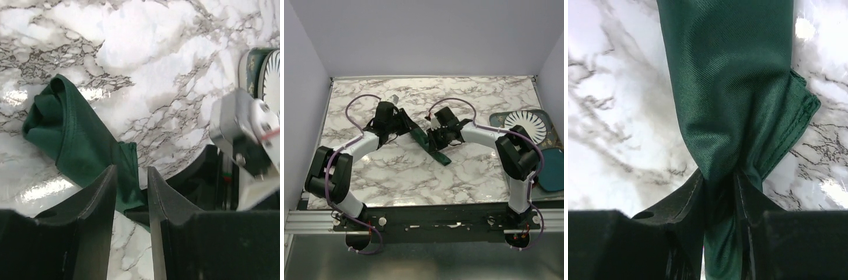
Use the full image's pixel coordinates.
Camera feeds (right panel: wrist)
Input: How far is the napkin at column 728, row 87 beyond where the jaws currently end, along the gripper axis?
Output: 0.7 centimetres or so.
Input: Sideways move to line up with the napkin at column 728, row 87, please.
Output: My estimate is 0.6 centimetres right.
